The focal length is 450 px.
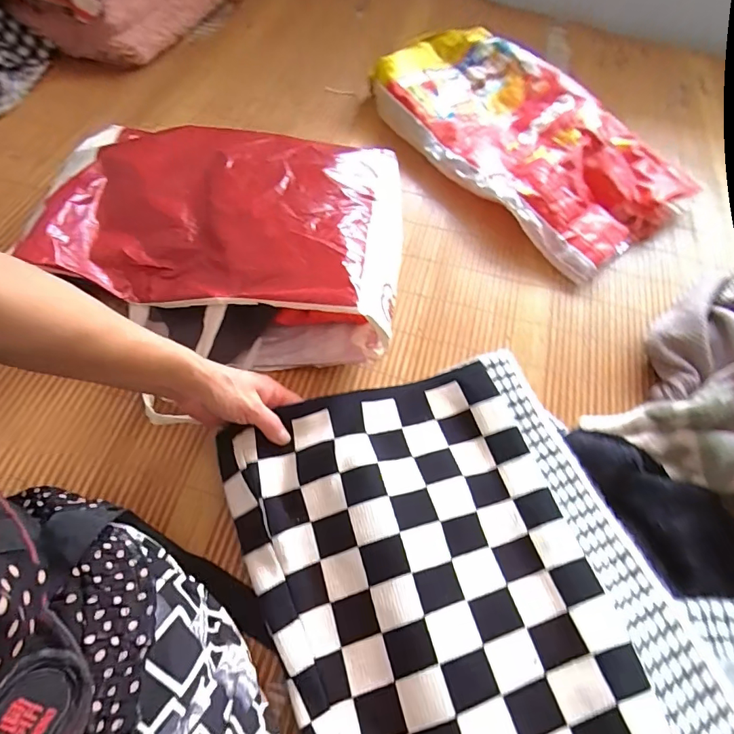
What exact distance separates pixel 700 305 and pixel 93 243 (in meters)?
0.70

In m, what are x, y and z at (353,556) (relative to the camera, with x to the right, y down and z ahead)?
(-0.012, 0.167, 0.400)

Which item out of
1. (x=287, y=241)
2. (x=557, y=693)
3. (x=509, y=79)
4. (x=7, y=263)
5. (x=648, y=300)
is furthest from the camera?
(x=509, y=79)

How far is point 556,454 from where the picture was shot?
18.79 inches

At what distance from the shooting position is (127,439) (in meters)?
0.47

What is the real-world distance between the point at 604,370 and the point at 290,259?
1.304 feet

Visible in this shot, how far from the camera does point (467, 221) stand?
684 millimetres

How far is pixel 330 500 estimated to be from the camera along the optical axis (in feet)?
1.38

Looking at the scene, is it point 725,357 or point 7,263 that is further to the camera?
point 725,357

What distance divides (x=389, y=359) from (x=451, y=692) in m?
0.33

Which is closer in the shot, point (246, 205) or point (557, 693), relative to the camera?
point (557, 693)

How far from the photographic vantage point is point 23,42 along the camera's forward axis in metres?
0.78

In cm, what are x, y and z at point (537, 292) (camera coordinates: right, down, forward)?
(23.1, -10.1, 61.5)

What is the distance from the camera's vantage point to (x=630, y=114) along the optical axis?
972 millimetres

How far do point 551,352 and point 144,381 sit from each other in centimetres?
45.5

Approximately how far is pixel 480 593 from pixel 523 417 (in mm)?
193

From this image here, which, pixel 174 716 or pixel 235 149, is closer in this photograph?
pixel 174 716

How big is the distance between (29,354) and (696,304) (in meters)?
0.68

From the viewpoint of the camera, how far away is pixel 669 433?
48.5cm

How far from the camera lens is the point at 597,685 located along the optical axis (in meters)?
0.34

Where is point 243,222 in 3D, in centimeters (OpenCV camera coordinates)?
(-13.5, -15.9, 49.7)

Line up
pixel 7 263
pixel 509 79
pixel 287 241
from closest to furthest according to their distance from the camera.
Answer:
pixel 7 263
pixel 287 241
pixel 509 79

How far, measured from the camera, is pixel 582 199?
0.64 m
